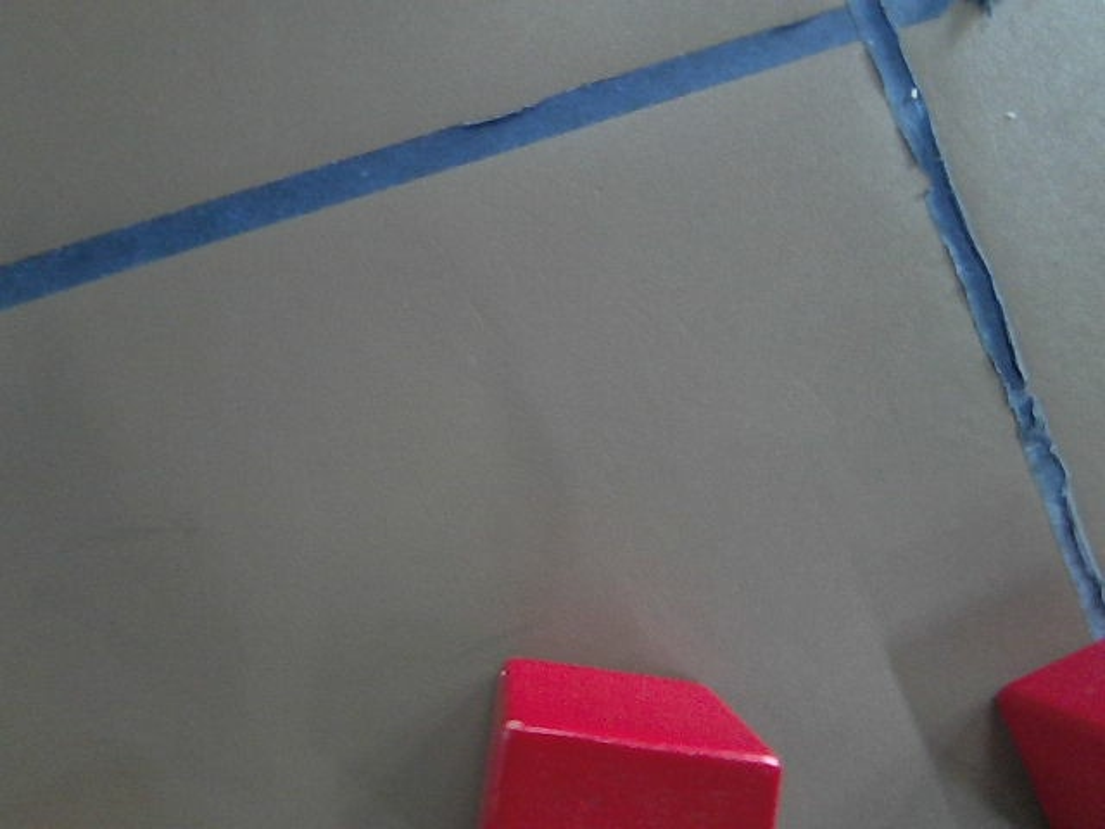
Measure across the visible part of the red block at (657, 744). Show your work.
True span ≈ 5.0 cm
Opposite edges: (492, 744), (764, 744)
Apparent span = 764 − 492 = 272 px
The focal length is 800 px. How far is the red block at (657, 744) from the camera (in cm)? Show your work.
Depth = focal length × true span / apparent span = 800 × 5.0 / 272 = 14.7 cm
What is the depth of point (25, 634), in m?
0.18
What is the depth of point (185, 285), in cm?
18.8
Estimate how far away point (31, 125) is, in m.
0.19
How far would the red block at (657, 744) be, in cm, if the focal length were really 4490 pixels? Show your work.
Depth = focal length × true span / apparent span = 4490 × 5.0 / 272 = 82.5 cm
